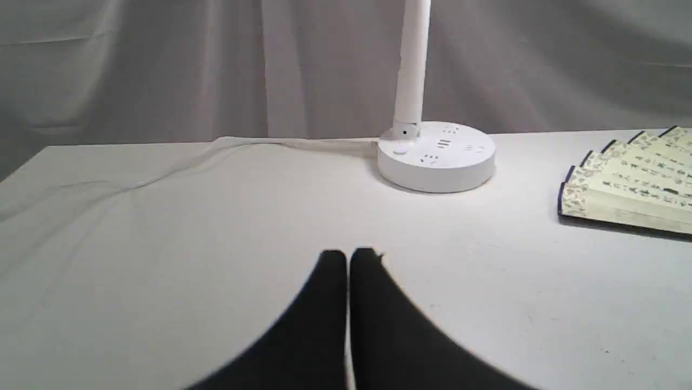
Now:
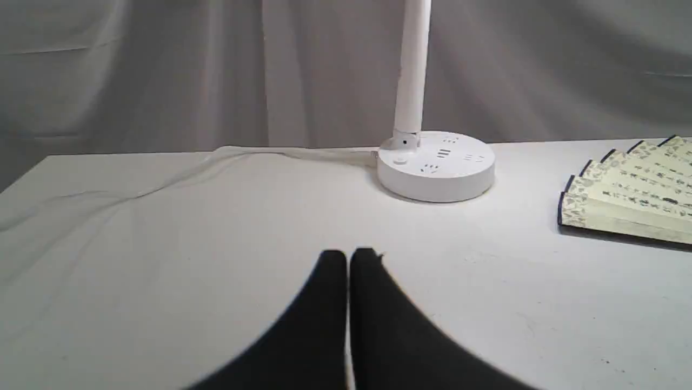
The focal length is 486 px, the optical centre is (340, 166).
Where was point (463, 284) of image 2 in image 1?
[463, 274]
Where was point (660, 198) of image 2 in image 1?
[661, 188]
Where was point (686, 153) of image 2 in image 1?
[687, 143]
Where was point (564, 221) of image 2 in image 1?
[564, 211]
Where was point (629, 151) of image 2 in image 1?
[630, 142]
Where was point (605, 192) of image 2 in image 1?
[606, 182]
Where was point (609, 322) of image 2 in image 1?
[608, 311]
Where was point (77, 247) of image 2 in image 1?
[76, 237]
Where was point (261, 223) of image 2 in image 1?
[261, 213]
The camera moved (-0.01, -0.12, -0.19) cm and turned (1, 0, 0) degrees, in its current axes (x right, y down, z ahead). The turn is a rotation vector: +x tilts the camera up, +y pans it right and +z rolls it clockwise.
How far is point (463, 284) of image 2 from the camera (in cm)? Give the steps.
Match in image 1: (463, 274)
Lens distortion: small
Corrected for the turn = (463, 274) rotated by (-1, 0, 0) degrees = (463, 283)
Disparity in y = 283 - 284 = -1 px, too small to triangulate
Depth: about 43.3 cm
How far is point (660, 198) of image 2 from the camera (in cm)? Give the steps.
Match in image 1: (661, 188)
Lens distortion: small
Corrected for the turn = (661, 188) rotated by (-1, 0, 0) degrees = (661, 197)
Disparity in x = 661 - 660 = 1 px, too small to triangulate
Depth: about 54.4 cm
